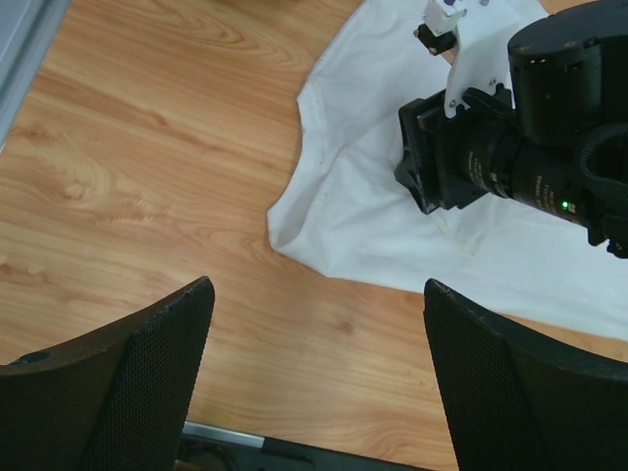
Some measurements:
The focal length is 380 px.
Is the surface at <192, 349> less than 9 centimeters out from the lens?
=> no
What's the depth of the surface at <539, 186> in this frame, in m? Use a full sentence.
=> The surface at <539, 186> lies at roughly 0.235 meters from the camera.
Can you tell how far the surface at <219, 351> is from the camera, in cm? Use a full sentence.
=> The surface at <219, 351> appears at a camera distance of 35.3 centimeters.
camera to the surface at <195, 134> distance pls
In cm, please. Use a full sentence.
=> The camera is separated from the surface at <195, 134> by 37.4 centimeters.
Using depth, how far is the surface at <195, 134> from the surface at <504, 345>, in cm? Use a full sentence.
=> The distance separating the surface at <195, 134> and the surface at <504, 345> is roughly 35.5 centimeters.
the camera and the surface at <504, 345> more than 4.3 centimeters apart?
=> yes
